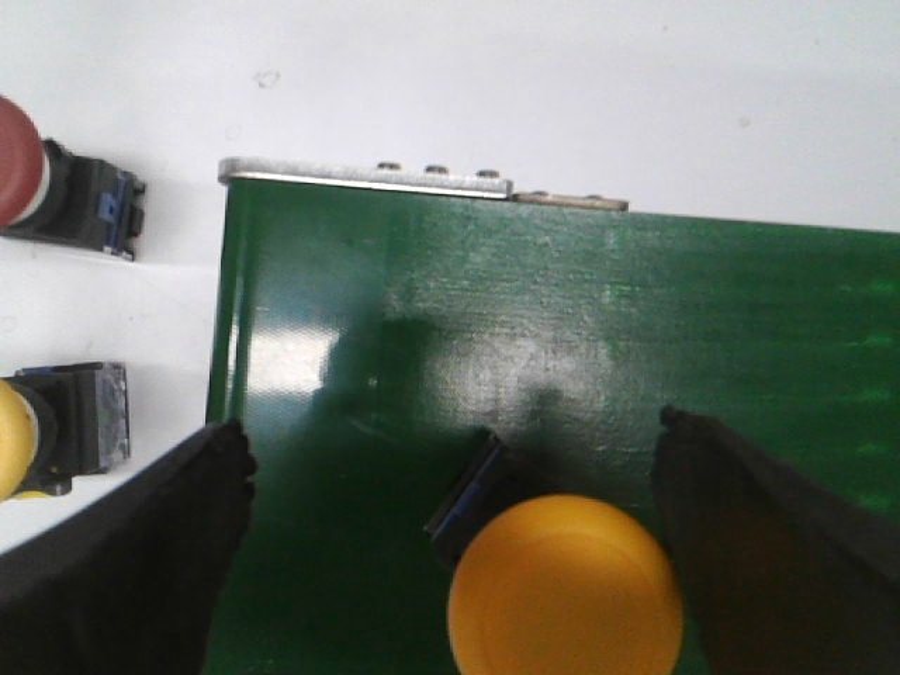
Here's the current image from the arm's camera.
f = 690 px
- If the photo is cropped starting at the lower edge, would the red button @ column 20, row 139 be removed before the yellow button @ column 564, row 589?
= no
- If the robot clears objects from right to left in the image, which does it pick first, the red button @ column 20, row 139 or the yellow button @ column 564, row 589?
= the yellow button
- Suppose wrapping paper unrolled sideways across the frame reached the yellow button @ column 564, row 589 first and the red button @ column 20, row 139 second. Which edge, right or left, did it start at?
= right
